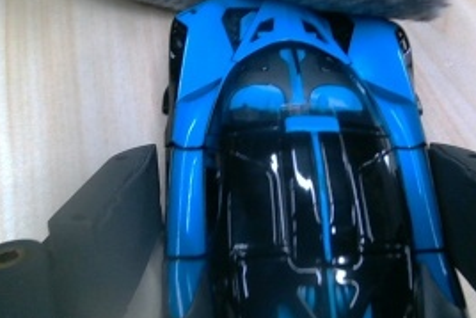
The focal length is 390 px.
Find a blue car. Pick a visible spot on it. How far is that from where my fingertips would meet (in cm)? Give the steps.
Where the fingertips would meet: at (287, 167), depth ≈ 11.2 cm
Blue car: at (311, 274), depth ≈ 6.5 cm
Ahead = object depth − fingertip depth = 6.5 − 11.2 = -4.7 cm
Right of the fingertips ≈ 0.0 cm
Down from the fingertips ≈ 1.5 cm
Distance = √(ahead² + right² + down²) = √((-4.7)² + 0.0² + 1.5²) = 4.9 cm
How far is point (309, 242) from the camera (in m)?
0.067
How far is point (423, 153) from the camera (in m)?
0.083
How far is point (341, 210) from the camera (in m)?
0.070
